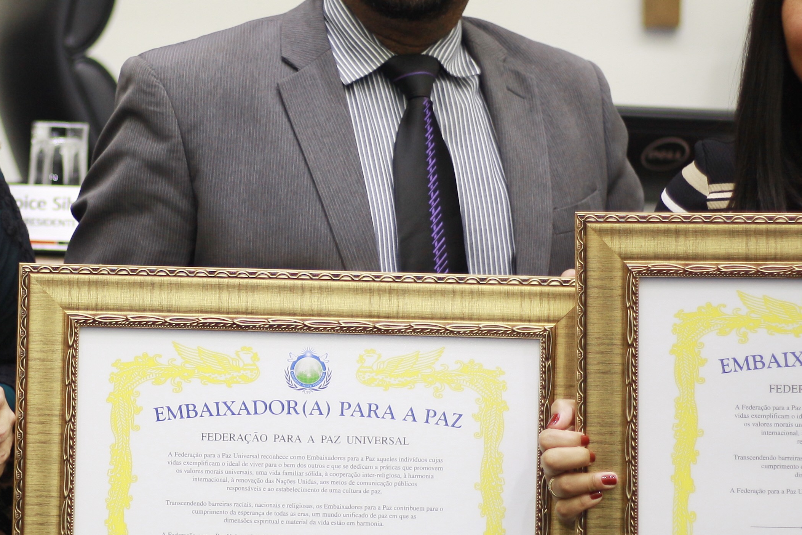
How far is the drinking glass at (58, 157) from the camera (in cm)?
238.5
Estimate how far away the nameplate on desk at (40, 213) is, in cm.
204.5
